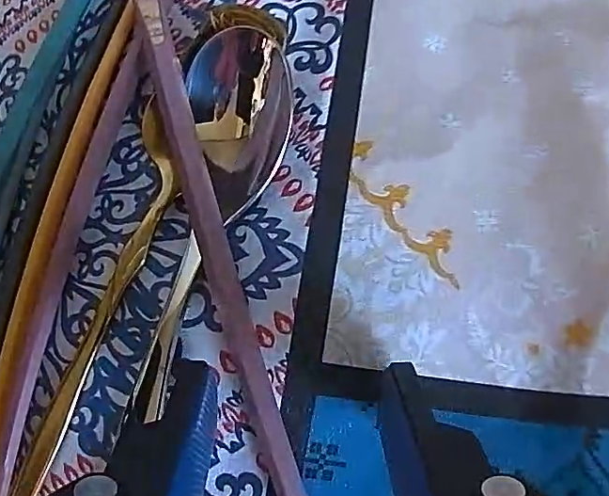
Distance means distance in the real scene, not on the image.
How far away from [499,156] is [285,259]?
58 millimetres

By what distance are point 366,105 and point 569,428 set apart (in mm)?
92

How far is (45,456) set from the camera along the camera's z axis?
13.2 cm

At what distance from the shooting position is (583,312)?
125 mm

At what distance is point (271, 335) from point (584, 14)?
0.124 metres

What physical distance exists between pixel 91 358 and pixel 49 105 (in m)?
0.076

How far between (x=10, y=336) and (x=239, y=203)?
0.235 ft

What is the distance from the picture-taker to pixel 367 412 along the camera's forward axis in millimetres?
128

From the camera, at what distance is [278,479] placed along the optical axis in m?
0.123

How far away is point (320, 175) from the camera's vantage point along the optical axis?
13.9 centimetres

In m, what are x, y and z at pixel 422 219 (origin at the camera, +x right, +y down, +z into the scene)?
(0.028, -0.007, 0.134)

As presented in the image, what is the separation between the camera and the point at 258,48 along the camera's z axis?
0.133 meters

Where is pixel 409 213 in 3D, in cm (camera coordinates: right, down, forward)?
(2.5, -0.8, 13.5)

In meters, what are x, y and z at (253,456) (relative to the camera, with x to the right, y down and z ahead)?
(-0.012, 0.048, 0.128)

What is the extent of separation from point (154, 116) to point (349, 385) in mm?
83

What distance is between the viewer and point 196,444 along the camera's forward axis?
91 millimetres

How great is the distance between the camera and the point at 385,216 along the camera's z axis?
135mm

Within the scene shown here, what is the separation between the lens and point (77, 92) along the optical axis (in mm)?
153
